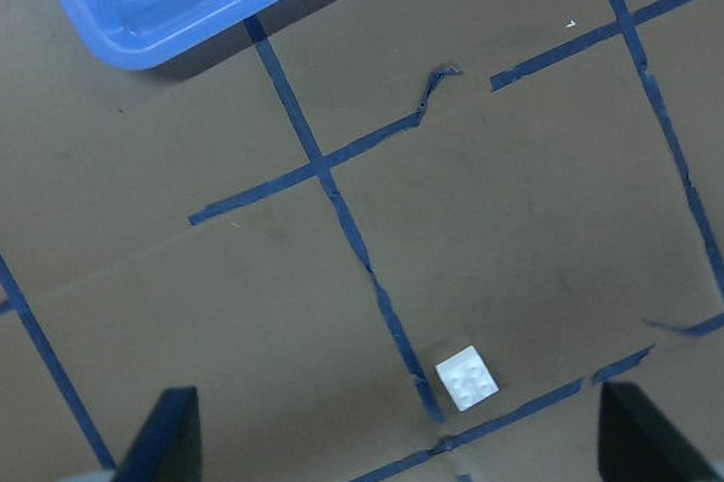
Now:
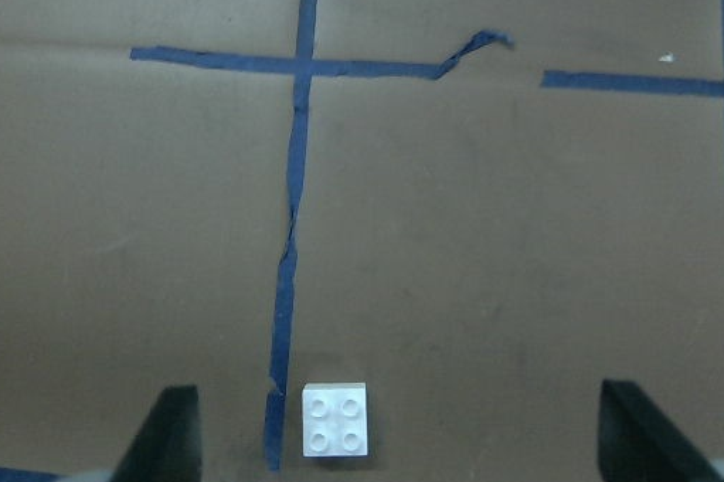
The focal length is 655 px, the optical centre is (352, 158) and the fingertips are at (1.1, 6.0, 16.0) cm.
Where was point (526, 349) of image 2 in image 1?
[562, 270]
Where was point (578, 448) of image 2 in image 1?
[619, 309]
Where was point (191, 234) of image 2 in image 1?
[309, 318]
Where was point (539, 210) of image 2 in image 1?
[530, 179]
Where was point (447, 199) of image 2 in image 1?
[466, 204]
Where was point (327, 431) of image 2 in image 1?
[467, 391]
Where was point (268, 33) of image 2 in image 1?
[280, 155]
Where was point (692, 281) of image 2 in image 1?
[647, 173]
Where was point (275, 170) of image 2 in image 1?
[341, 247]
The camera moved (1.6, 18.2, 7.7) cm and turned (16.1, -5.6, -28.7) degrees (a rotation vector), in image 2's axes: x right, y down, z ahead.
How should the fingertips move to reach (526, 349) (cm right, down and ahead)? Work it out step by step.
Match in image 1: (562, 270)
Lens distortion: small
Corrected for the turn = (562, 270) rotated by (-16.1, 5.6, 28.7) degrees = (519, 598)
Disparity in y = 598 - 349 = 249 px
Pixels from centre = 598 - 158 = 440 px
Depth = (focal length * move down - pixels from centre * move ahead) / disparity = (655 * 18.2 - 440 * 7.7) / 249 = (11921 - 3388) / 249 = 8533 / 249 = 34.3 cm
Right of the camera = (x - centre x) * depth / focal length = (526 - 352) * 34.3 / 655 = 9.1 cm
Down from the camera = (y - centre y) * depth / focal length = (349 - 158) * 34.3 / 655 = 10.0 cm
Offset = (right, down, depth) - fingertips = (9.1, 10.0, 34.3) - (1.1, 6.0, 16.0) = (8.0, 4.0, 18.3) cm
Between the fingers? no
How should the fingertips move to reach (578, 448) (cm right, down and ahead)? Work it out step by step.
Match in image 1: (619, 309)
Lens distortion: small
Corrected for the turn = (619, 309) rotated by (-16.1, 5.6, 28.7) degrees = (562, 683)
Disparity in y = 683 - 448 = 235 px
Pixels from centre = 683 - 158 = 525 px
Depth = (focal length * move down - pixels from centre * move ahead) / disparity = (655 * 18.2 - 525 * 7.7) / 235 = (11921 - 4042.5) / 235 = 7878.5 / 235 = 33.5 cm
Right of the camera = (x - centre x) * depth / focal length = (578 - 352) * 33.5 / 655 = 11.6 cm
Down from the camera = (y - centre y) * depth / focal length = (448 - 158) * 33.5 / 655 = 14.8 cm
Offset = (right, down, depth) - fingertips = (11.6, 14.8, 33.5) - (1.1, 6.0, 16.0) = (10.5, 8.8, 17.5) cm
Between the fingers? no
